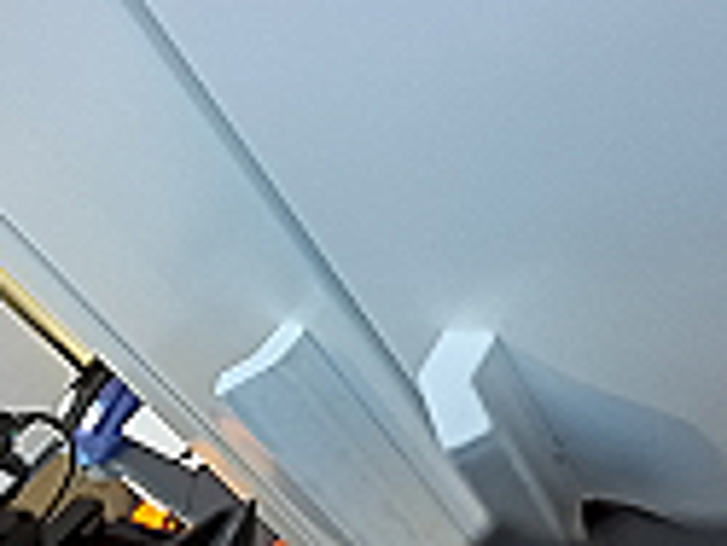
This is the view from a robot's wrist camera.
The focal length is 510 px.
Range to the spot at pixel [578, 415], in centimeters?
It's roughly 11.6 cm from the lens.
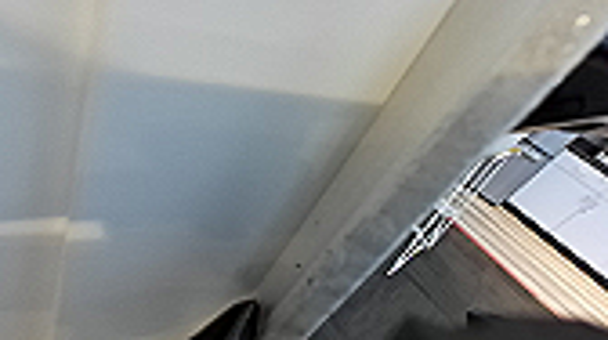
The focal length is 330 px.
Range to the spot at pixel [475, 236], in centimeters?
It's roughly 244.3 cm from the lens.
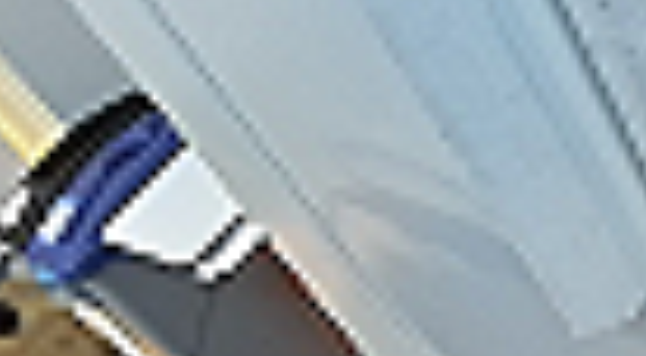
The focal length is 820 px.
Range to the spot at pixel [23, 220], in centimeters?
It's roughly 166.1 cm from the lens.
